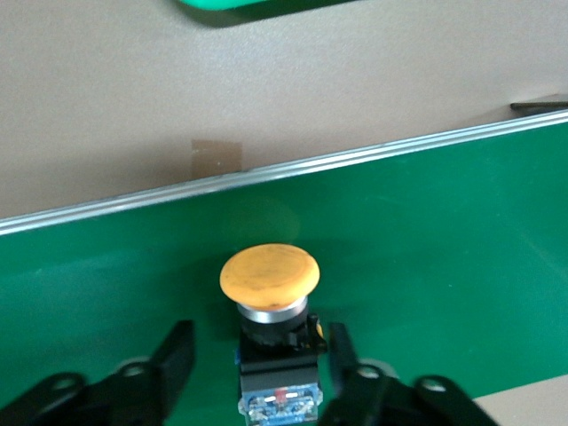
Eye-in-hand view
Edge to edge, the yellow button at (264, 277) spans 4 cm.
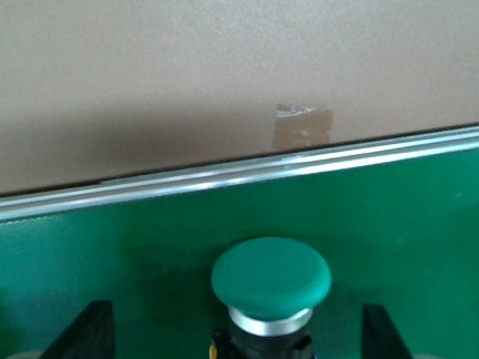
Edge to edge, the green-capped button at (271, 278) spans 4 cm.
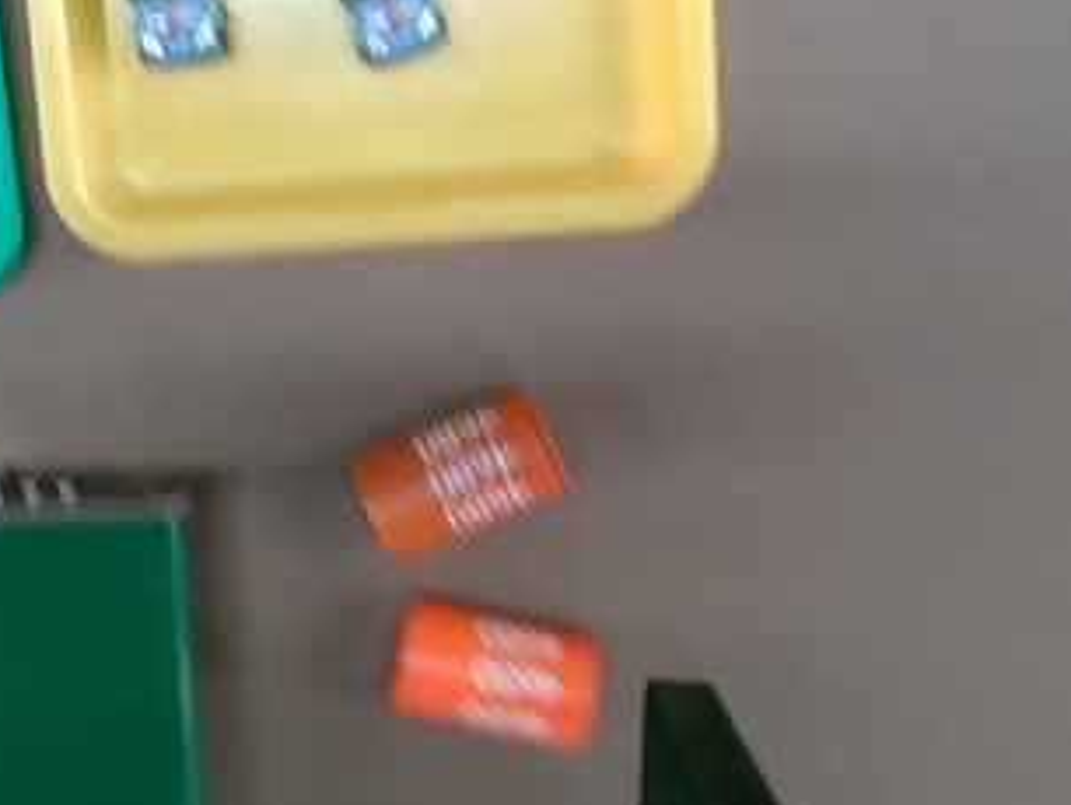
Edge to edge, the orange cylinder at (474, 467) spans 5 cm.
